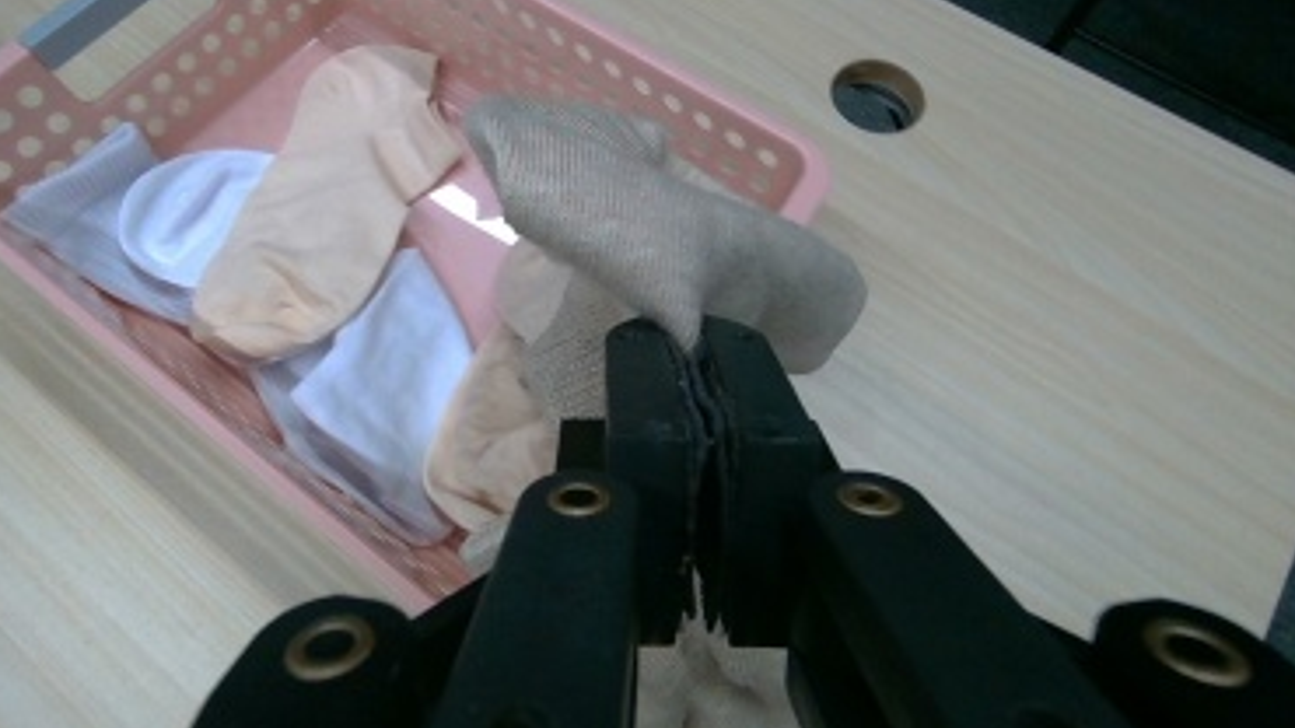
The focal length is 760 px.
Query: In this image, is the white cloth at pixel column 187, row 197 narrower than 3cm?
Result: no
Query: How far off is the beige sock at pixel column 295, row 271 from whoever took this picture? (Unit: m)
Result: 0.320m
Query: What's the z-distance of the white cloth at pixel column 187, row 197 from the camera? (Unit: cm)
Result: 35.0cm
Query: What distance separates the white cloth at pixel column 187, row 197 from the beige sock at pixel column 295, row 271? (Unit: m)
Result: 0.079m
